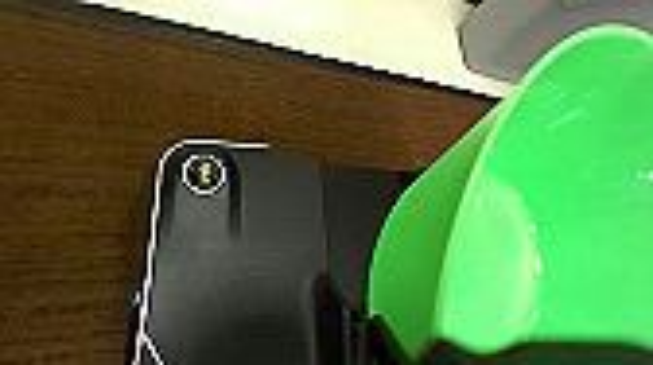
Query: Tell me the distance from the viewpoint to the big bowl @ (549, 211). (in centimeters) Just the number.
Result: 17.7
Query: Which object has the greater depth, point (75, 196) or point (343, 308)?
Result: point (75, 196)
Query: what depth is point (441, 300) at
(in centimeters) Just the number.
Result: 10.9
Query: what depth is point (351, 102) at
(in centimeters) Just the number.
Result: 84.9
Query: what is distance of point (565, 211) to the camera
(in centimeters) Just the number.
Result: 17.6
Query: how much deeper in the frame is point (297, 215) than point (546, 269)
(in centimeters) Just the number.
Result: 33.2
